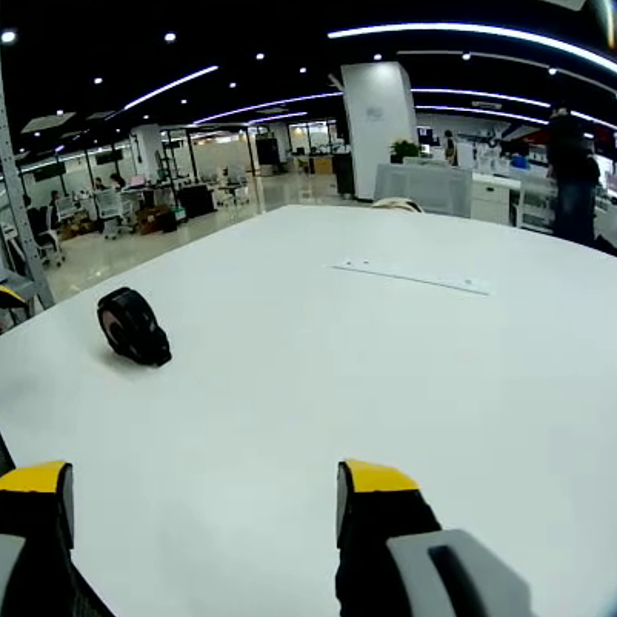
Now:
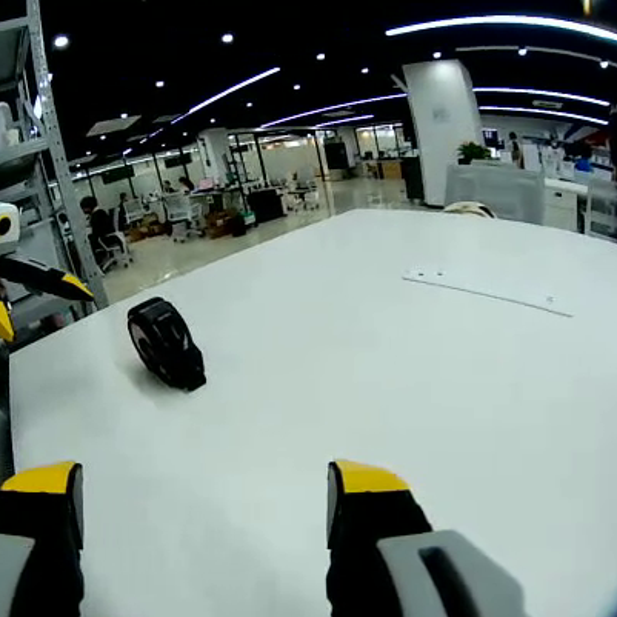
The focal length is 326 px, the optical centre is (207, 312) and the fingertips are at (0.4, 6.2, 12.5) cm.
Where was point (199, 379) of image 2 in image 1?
[166, 356]
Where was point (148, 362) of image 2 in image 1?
[117, 346]
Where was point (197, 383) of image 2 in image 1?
[164, 360]
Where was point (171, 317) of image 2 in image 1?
[140, 304]
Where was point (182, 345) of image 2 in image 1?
[149, 327]
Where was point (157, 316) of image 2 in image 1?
[128, 303]
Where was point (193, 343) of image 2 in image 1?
[158, 326]
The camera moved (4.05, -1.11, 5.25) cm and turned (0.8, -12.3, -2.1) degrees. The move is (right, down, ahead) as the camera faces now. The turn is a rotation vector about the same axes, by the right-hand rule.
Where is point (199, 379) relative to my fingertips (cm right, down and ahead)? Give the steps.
Match in image 1: (166, 356)
Lens distortion: small
Corrected for the turn = (166, 356) rotated by (-0.8, 12.3, 2.1) degrees = (235, 360)
Shift in x = 235 - 199 = 36 px
Pixels from centre = 235 - 207 = 28 px
Depth = (focal length * move right - pixels from centre * move ahead) / shift = (326 * 4.05 - 28 * 5.25) / 36 = (1320.3 - 147) / 36 = 1173.3 / 36 = 32.6 cm
Right of the camera ≈ -0.8 cm
Down from the camera ≈ 6.9 cm
From the fingertips = (right, down, depth) - fingertips = (-0.8, 6.9, 32.6) - (0.4, 6.2, 12.5) = (-1.2, 0.7, 20.1) cm
Is that point where the fingertips would close? no
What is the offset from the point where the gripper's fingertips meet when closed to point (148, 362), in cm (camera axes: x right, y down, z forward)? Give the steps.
Match in image 1: (117, 346)
Lens distortion: small
Corrected for the turn = (117, 346) rotated by (-0.8, 12.3, 2.1) degrees = (188, 347)
Shift in x = 188 - 148 = 40 px
Pixels from centre = 188 - 207 = -19 px
Depth = (focal length * move right - pixels from centre * move ahead) / shift = (326 * 4.05 - (-19) * 5.25) / 40 = (1320.3 - (-99.75)) / 40 = 1420.05 / 40 = 35.5 cm
Right of the camera ≈ -6.5 cm
Down from the camera ≈ 5.6 cm
From the fingertips = (right, down, depth) - fingertips = (-6.5, 5.6, 35.5) - (0.4, 6.2, 12.5) = (-6.9, -0.6, 23.0) cm
Is that point where the fingertips would close? no
